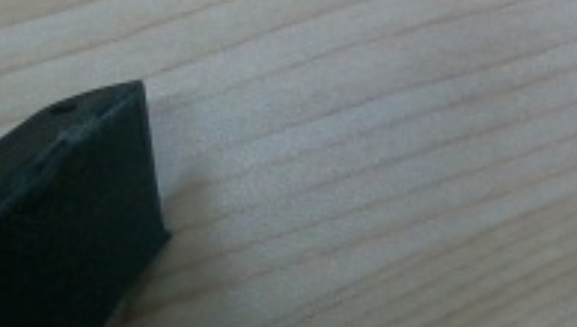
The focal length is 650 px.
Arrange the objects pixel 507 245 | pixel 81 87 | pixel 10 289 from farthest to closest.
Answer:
1. pixel 81 87
2. pixel 507 245
3. pixel 10 289

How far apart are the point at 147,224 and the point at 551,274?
0.058 meters

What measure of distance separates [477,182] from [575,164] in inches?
0.63

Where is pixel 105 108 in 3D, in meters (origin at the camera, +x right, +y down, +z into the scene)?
(-0.021, -0.007, 0.080)

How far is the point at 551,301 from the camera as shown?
9.2cm

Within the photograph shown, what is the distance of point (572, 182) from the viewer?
9.7cm

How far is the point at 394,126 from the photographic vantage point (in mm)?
105

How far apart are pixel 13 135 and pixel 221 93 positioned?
0.130 feet

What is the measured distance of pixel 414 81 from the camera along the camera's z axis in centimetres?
10.7

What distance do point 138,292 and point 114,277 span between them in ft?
0.072

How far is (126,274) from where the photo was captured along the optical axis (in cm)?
8.5

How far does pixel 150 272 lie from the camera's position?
4.12 inches

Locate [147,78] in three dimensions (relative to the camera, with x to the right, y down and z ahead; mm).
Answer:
(-23, -15, 115)

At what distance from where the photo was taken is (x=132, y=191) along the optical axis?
0.278ft

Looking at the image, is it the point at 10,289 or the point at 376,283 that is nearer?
the point at 10,289

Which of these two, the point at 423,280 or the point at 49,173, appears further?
the point at 423,280

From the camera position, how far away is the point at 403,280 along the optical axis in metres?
0.097

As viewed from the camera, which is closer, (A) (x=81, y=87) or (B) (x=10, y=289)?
(B) (x=10, y=289)

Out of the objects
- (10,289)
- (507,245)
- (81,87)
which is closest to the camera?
(10,289)

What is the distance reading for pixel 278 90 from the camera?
0.110 metres

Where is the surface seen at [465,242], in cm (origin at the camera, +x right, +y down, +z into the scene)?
(2.7, 1.2, 9.7)

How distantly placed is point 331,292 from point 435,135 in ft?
0.096
